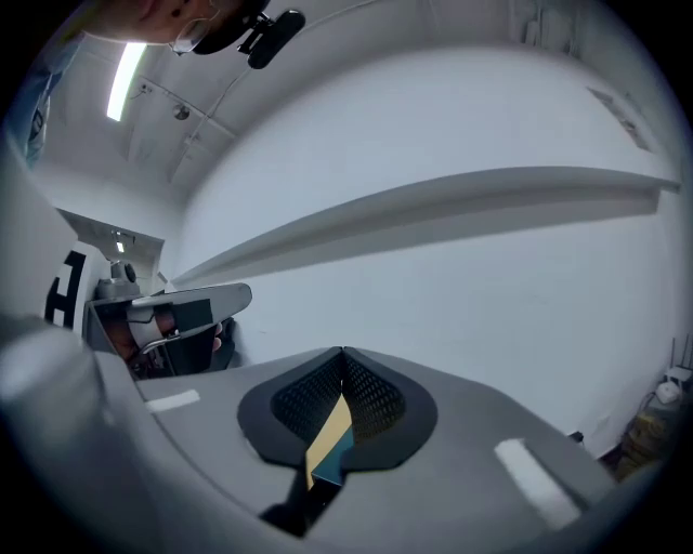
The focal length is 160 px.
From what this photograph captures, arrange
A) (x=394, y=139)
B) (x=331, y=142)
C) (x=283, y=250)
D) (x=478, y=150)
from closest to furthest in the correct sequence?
(x=478, y=150) → (x=394, y=139) → (x=331, y=142) → (x=283, y=250)

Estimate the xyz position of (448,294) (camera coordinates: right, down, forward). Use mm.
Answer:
(364, 79, 528)

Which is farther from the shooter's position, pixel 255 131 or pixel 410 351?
pixel 255 131

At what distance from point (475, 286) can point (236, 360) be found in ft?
4.789

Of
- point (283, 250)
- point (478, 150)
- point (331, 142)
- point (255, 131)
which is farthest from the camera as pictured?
point (255, 131)

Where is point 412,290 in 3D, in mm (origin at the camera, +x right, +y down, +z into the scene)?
(244, 67, 588)

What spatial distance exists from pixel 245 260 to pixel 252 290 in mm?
259

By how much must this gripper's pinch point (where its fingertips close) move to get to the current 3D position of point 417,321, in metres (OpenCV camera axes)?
(0.266, 0.128, 0.454)

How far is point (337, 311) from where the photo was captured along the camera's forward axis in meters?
0.706

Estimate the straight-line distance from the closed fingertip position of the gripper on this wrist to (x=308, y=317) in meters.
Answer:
0.703

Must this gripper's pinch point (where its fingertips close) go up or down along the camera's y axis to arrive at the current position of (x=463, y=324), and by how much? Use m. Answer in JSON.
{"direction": "down", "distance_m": 0.127}

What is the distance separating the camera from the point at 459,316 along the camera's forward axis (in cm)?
50.0

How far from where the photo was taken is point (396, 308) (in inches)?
23.66

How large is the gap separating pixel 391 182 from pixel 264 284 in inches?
34.35

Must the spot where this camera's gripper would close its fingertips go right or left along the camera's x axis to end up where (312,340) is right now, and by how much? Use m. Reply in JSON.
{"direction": "left", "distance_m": 0.157}

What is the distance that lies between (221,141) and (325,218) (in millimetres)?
2256

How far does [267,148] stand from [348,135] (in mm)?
719

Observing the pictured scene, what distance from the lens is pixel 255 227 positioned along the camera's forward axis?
80.9 centimetres

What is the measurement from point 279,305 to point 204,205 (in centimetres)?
167.0

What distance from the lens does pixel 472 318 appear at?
1.572ft

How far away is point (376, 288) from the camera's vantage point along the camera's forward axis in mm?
649

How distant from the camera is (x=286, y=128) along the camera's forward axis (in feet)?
3.026

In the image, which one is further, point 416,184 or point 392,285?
point 392,285

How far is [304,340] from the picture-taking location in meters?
0.753

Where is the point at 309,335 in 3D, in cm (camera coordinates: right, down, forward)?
(-18.2, 30.4, 74.7)

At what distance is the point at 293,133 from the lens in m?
0.853
